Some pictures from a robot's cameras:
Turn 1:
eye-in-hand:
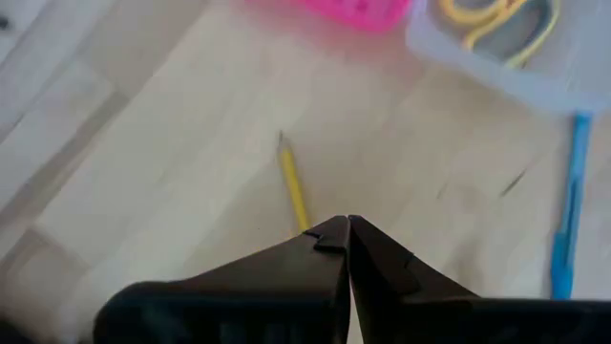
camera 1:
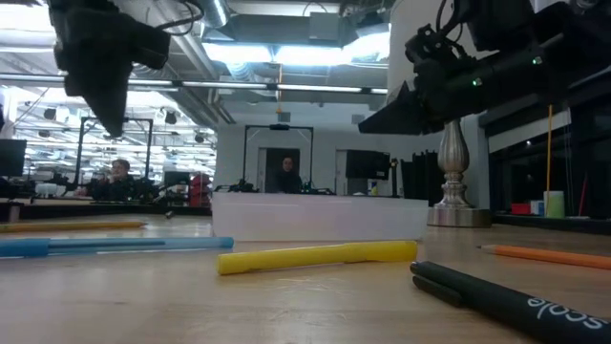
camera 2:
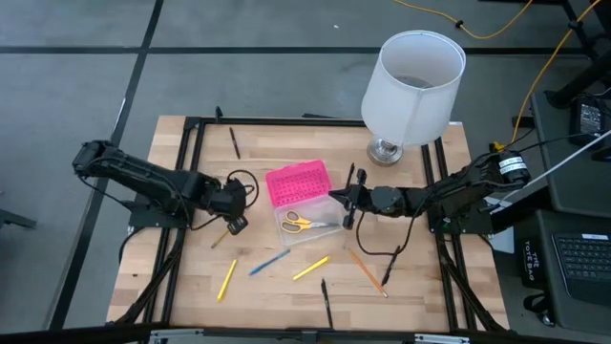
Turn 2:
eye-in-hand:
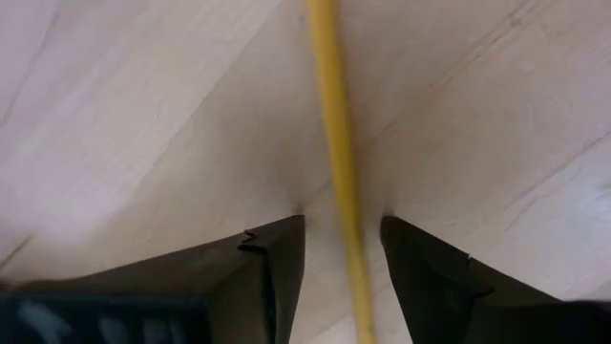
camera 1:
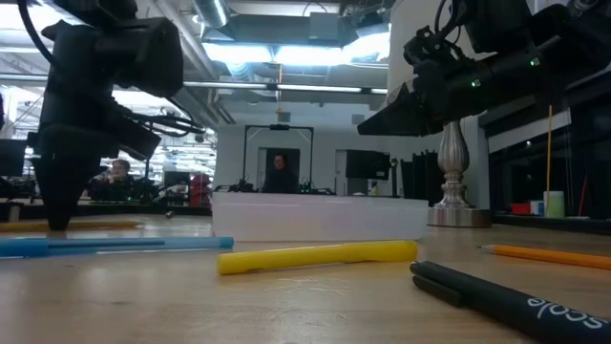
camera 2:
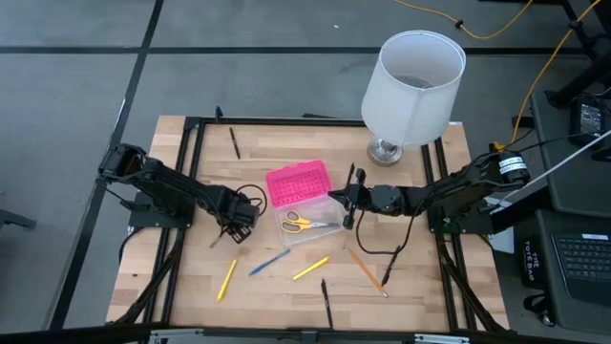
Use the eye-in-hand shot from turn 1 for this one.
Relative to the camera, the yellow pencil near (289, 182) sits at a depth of twenty-one centimetres.
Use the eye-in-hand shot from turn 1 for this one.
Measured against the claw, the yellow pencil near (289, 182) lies left.
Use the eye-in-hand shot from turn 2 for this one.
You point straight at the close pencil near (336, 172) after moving zero centimetres left and two centimetres up.
